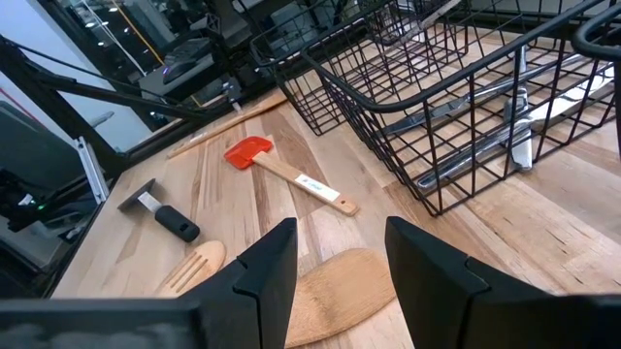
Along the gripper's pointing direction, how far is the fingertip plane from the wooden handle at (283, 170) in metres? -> 0.287 m forward.
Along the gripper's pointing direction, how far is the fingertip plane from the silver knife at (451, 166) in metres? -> 0.166 m forward.
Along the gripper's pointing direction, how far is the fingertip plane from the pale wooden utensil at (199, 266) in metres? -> 0.177 m forward.
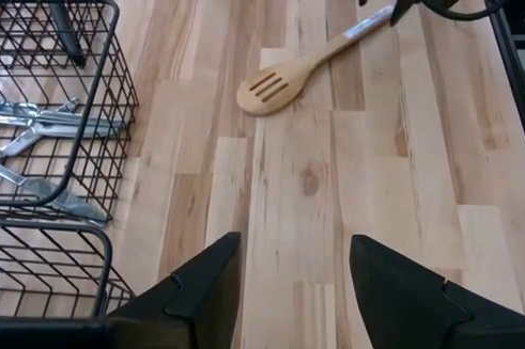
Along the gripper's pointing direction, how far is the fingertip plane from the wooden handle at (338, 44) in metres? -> 0.408 m forward.
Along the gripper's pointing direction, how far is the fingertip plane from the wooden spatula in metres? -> 0.361 m forward.
